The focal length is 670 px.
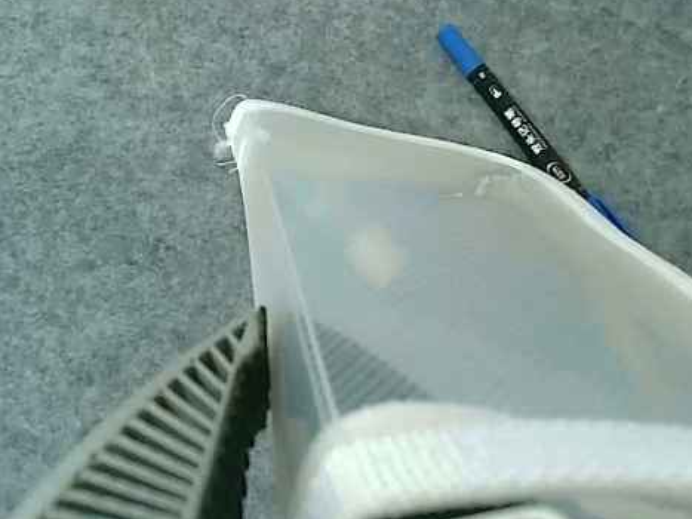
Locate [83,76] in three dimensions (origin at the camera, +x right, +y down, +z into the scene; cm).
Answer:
(-12.3, -8.6, 31.3)

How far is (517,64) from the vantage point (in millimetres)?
318

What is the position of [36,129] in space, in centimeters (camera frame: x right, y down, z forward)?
(-14.2, -6.0, 30.8)

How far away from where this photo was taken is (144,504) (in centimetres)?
9.0

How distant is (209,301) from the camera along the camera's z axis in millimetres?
292

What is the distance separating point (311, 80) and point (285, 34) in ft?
0.088

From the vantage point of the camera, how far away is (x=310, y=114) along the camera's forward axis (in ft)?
1.005

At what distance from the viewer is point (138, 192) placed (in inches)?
11.90

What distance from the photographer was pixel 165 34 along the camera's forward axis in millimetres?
318

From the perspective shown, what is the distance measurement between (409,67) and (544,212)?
0.095m

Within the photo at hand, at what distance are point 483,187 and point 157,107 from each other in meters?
0.154

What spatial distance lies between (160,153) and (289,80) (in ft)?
0.226

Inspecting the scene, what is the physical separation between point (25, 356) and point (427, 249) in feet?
0.580

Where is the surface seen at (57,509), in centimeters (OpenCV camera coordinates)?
(-3.7, 3.2, 8.6)

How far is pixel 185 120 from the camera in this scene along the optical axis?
0.309 m

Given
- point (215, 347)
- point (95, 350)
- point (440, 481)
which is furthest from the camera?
point (95, 350)

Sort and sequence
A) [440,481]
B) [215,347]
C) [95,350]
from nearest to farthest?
[440,481], [215,347], [95,350]

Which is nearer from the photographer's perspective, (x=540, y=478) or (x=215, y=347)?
(x=540, y=478)

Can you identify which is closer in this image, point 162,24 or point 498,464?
point 498,464

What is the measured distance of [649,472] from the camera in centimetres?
9.4

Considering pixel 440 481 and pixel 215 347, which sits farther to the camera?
pixel 215 347

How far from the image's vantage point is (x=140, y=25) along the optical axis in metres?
0.319

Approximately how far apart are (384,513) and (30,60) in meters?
0.306
